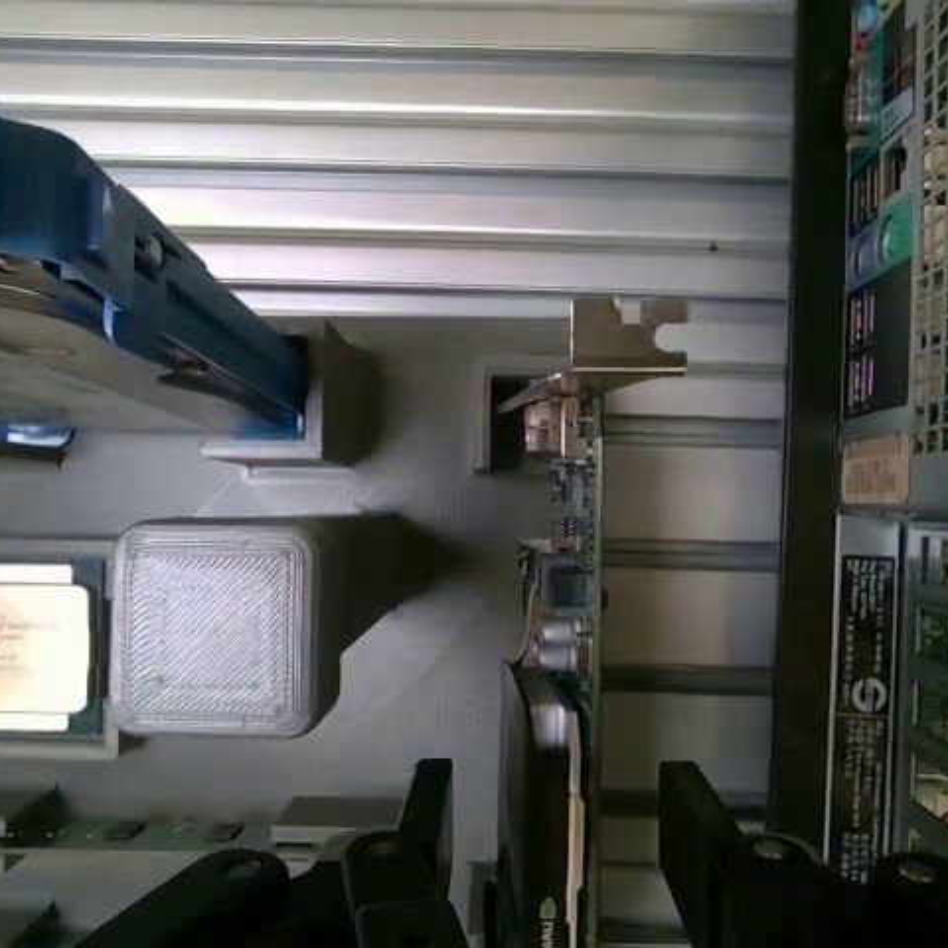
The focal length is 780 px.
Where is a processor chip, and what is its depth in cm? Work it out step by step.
Pixel: (16, 636)
Edges: (19, 585), (19, 713)
Apparent size = 713 - 585 = 128 px
Physical size ≈ 3.8 cm
Distance from the camera = focal length · physical size / apparent size = 780 · 3.8 / 128 = 23.2 cm
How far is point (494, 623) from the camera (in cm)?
24.2
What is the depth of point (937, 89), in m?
0.183
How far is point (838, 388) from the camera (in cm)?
23.0
